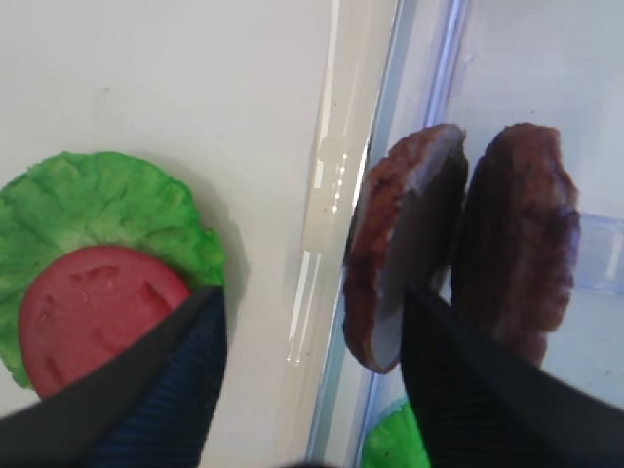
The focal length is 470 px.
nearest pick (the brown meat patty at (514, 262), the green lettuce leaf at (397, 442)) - the brown meat patty
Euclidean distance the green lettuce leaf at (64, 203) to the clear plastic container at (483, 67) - 195 mm
